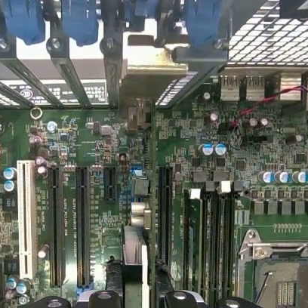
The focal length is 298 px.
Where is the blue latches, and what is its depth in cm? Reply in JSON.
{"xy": [21, 17], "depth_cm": 9.7}
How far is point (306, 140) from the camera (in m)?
0.223
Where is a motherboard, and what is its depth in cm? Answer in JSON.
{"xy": [104, 144], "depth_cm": 22.2}
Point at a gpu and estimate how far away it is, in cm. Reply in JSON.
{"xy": [134, 270], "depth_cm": 13.9}
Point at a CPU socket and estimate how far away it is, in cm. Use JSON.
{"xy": [289, 284], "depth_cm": 22.8}
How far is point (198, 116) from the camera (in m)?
0.221
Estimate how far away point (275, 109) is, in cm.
22.0
